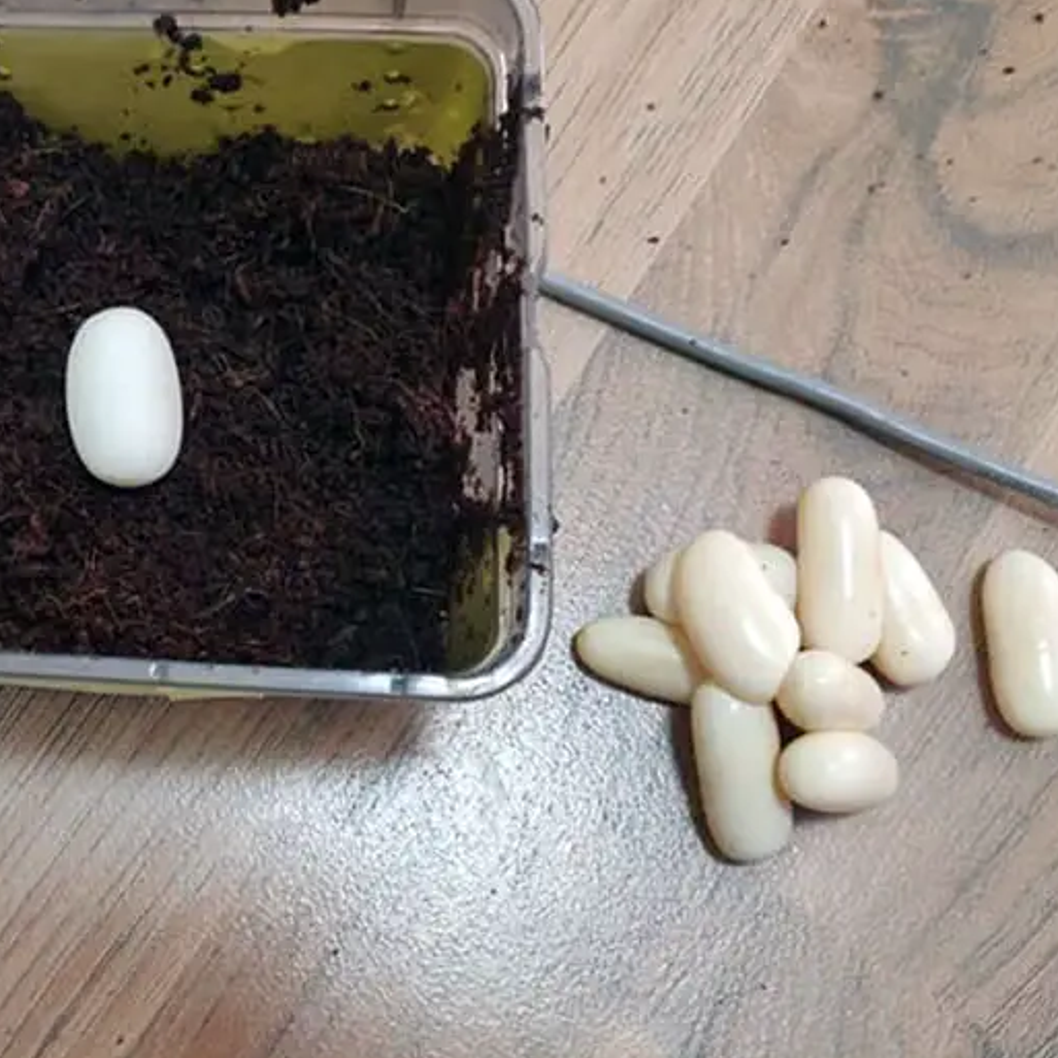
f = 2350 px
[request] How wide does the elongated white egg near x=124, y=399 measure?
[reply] Around 0.7 inches, I'd say.
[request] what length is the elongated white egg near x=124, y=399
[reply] 1.2 inches end to end.
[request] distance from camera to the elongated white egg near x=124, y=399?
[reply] The depth is 15.1 inches.
